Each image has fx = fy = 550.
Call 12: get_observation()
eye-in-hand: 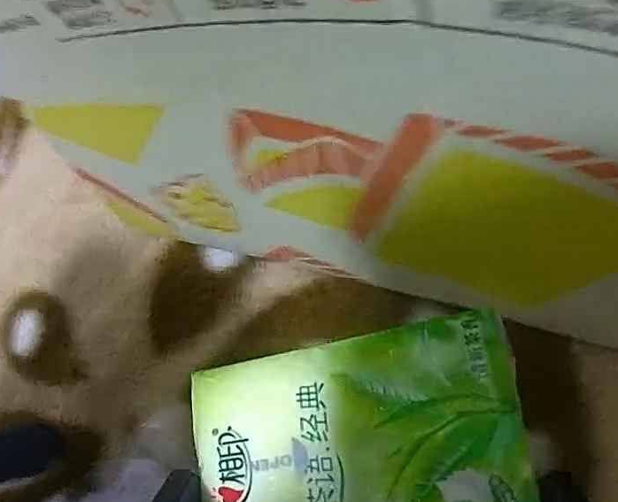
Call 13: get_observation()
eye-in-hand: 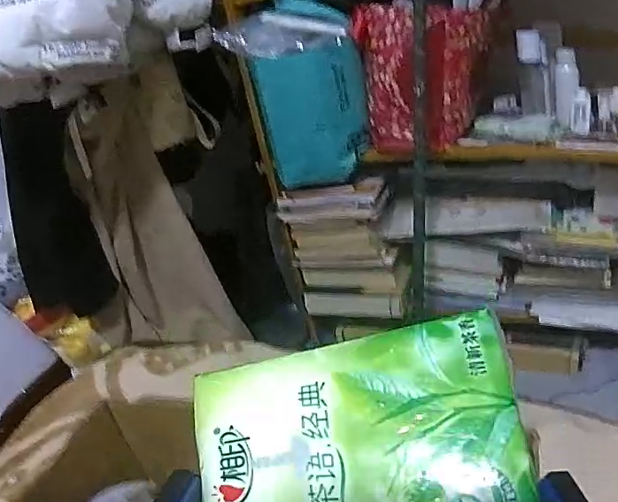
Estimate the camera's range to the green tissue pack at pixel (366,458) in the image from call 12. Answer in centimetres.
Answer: 9.9 centimeters.
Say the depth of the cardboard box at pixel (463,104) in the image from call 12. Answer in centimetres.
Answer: 7.3 centimeters.
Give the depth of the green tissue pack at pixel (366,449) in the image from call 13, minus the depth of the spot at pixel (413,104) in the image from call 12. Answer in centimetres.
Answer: 2.3 centimeters.
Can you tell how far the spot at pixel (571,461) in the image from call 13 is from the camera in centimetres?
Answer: 31.2 centimeters.
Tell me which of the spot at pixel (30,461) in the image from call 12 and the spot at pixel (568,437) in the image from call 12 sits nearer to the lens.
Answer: The spot at pixel (568,437) in the image from call 12.
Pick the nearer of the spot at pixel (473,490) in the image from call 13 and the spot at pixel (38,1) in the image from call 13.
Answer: The spot at pixel (473,490) in the image from call 13.
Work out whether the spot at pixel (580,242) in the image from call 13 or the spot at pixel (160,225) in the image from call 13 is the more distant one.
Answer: The spot at pixel (160,225) in the image from call 13.
